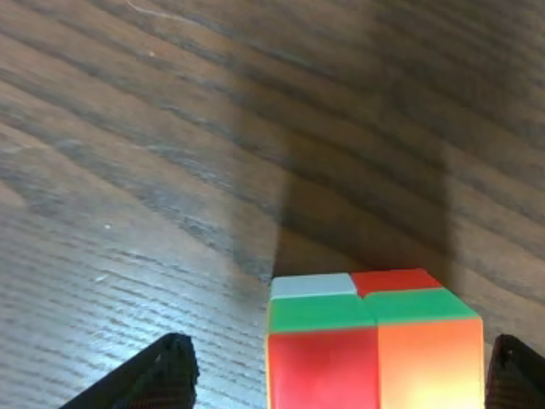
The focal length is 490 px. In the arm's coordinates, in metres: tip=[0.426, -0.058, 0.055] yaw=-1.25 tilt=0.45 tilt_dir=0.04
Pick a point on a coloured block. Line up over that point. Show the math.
Coloured block: pixel (324, 391)
Spot straight below the gripper: (321, 339)
Gap right in the image ~ 0.000 m
Gap up in the image ~ -0.012 m
Image right, in the arm's axes = (cos(yaw), sin(yaw)) = (cos(-1.25), sin(-1.25)) = (0.315, -0.949)
Image up, in the arm's axes = (-sin(yaw), cos(yaw)) = (0.949, 0.315)
Move = gap right * image right + gap up * image up = 0.000 * (0.315, -0.949) + (-0.012) * (0.949, 0.315) = (-0.011, -0.004) m
New position = tip + move = (0.426, -0.058) + (-0.011, -0.004) = (0.415, -0.062) m
Distance to move = sqrt((-0.011)**2 + (-0.004)**2) = 0.012 m
Lined up before moving (within 0.02 m)? 0.012 < 0.02, so yes
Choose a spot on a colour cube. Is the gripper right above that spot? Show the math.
Colour cube: pixel (376, 338)
Spot straight below the gripper: (321, 339)
Gap right in the image ~ 0.013 m
Gap up in the image ~ 0.000 m
Image right, in the arm's axes = (cos(yaw), sin(yaw)) = (cos(-1.25), sin(-1.25)) = (0.315, -0.949)
Image up, in the arm's axes = (-sin(yaw), cos(yaw)) = (0.949, 0.315)
Move = gap right * image right + gap up * image up = 0.013 * (0.315, -0.949) + 0.000 * (0.949, 0.315) = (0.004, -0.012) m
New position = tip + move = (0.426, -0.058) + (0.004, -0.012) = (0.430, -0.070) m
Distance to move = sqrt(0.004**2 + (-0.012)**2) = 0.013 m
Lined up (within 0.02 m)? 0.013 < 0.02, so yes
